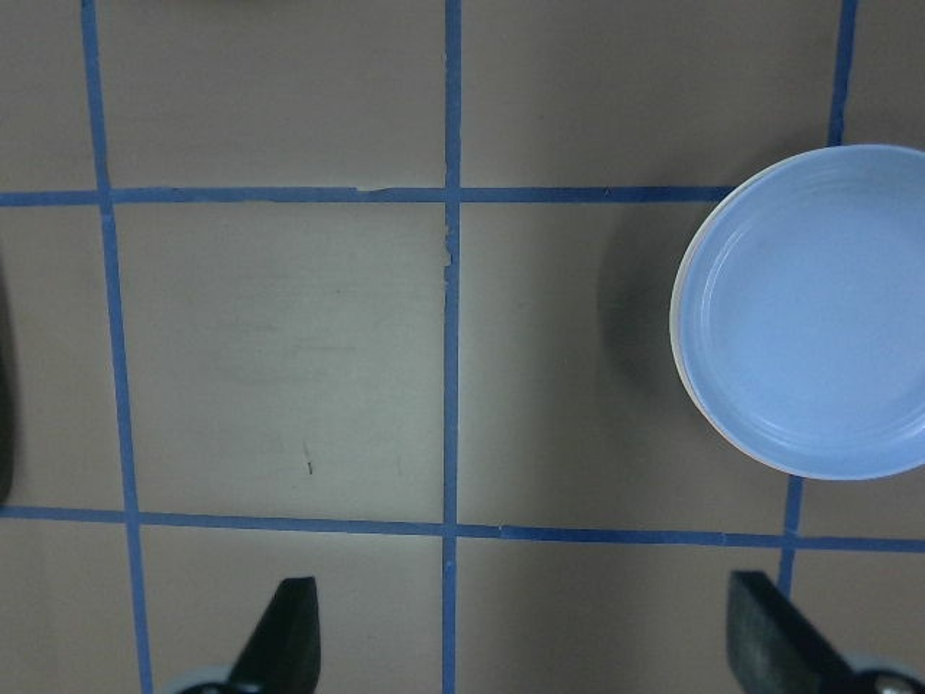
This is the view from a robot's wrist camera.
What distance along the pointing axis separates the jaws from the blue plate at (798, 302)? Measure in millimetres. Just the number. 284
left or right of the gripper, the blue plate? right
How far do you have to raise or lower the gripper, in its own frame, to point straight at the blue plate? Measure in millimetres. up by 56
